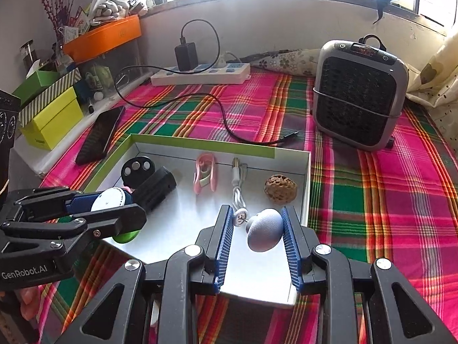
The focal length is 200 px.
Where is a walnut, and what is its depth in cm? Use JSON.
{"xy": [281, 189], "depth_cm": 18.2}
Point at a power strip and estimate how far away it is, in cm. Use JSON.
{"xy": [235, 73], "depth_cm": 40.5}
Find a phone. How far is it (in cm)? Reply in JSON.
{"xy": [93, 149], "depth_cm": 27.4}
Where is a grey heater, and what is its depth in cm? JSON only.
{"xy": [360, 87], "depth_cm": 20.2}
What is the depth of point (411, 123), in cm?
30.4
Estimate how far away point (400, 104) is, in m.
0.185
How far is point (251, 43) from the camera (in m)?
0.464
